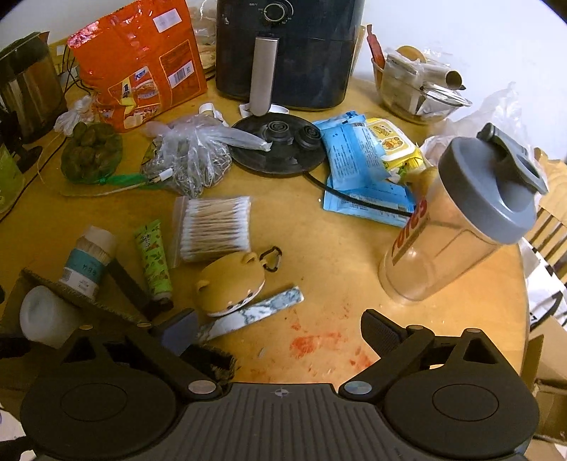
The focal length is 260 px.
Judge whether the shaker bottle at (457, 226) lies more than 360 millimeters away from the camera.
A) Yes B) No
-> B) No
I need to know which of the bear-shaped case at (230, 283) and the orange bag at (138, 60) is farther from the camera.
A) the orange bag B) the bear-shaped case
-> A) the orange bag
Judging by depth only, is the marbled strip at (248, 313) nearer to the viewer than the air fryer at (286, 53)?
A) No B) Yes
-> B) Yes
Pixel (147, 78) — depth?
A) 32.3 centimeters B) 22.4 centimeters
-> A) 32.3 centimeters
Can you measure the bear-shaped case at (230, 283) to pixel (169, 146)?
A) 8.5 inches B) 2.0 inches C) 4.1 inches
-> A) 8.5 inches
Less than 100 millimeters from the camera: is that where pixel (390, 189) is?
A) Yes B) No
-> B) No
